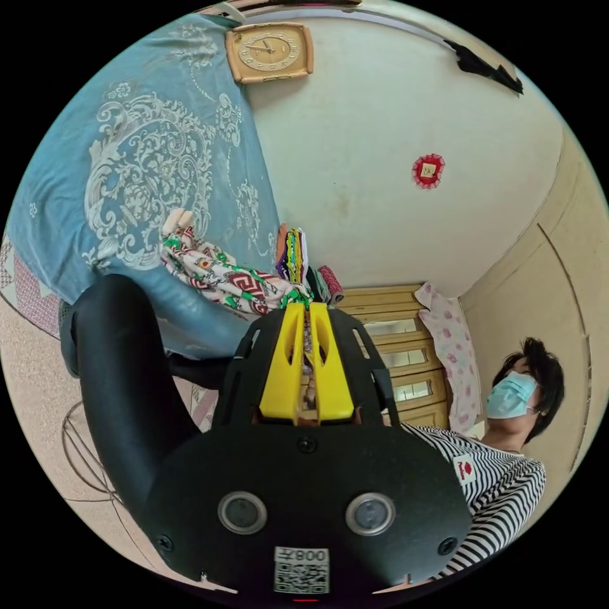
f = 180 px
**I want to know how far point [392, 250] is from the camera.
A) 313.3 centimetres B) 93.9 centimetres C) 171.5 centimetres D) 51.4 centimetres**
C) 171.5 centimetres

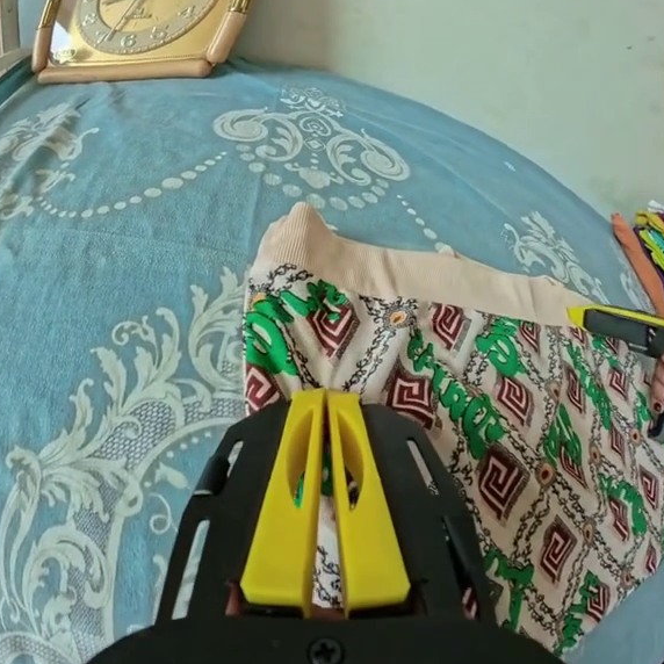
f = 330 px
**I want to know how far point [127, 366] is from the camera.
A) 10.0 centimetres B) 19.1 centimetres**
B) 19.1 centimetres

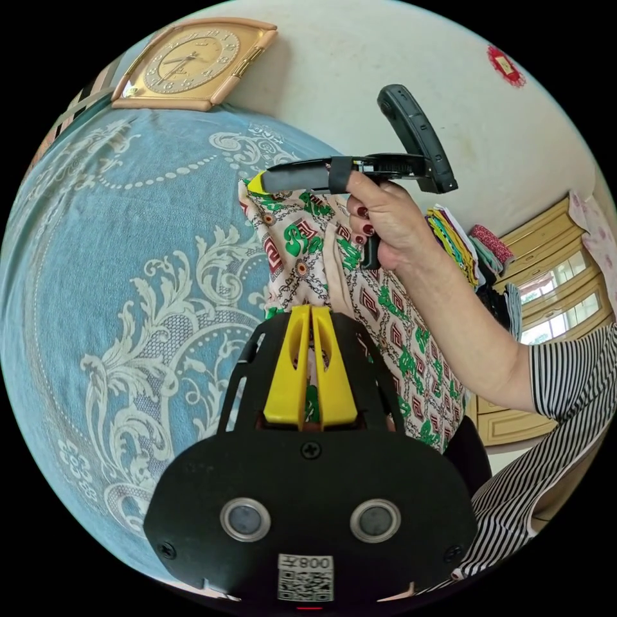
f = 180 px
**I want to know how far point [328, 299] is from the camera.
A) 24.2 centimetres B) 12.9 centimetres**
A) 24.2 centimetres

